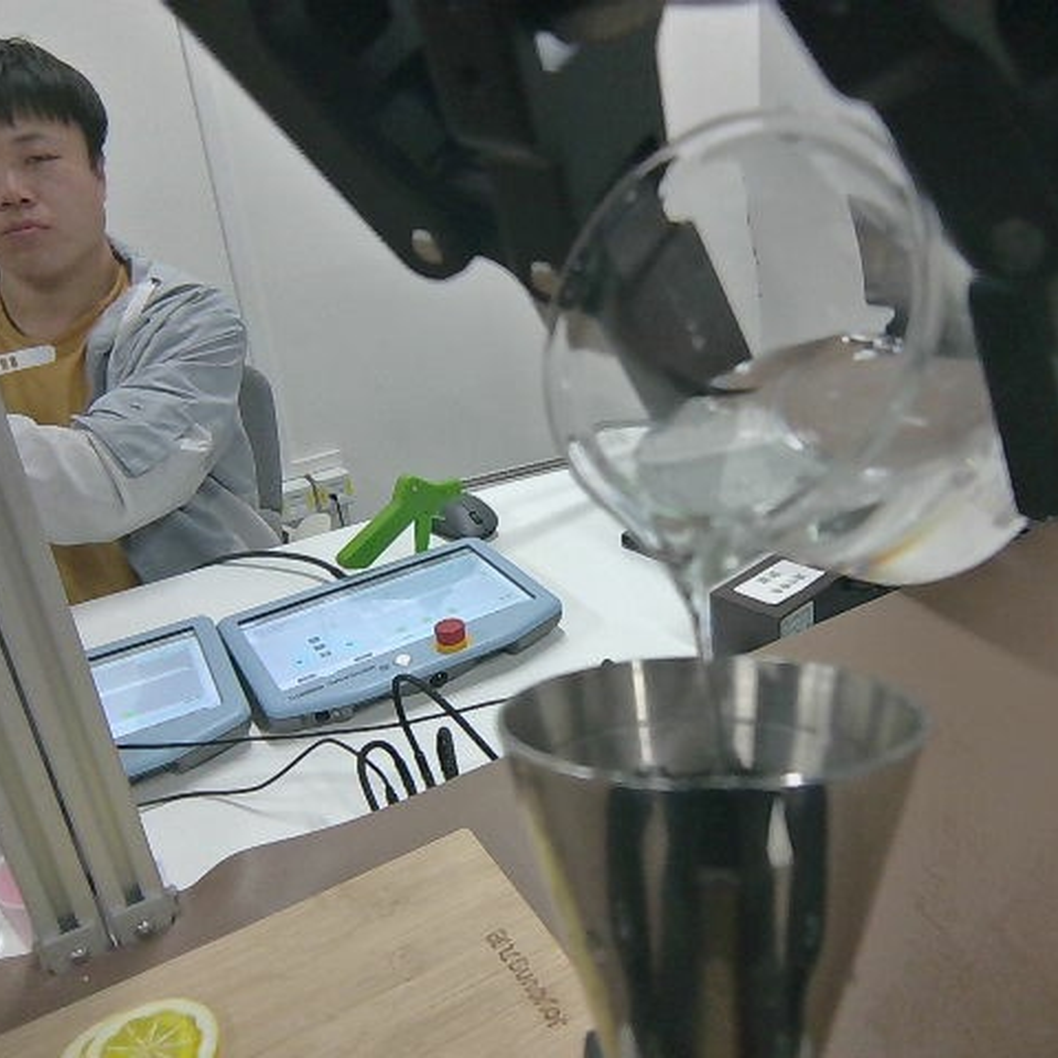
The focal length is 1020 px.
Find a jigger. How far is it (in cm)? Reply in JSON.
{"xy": [710, 862], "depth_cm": 9.6}
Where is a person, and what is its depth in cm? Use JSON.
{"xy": [82, 422], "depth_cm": 112.4}
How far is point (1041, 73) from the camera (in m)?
0.099
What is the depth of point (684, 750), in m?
0.133
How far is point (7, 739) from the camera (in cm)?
48.7
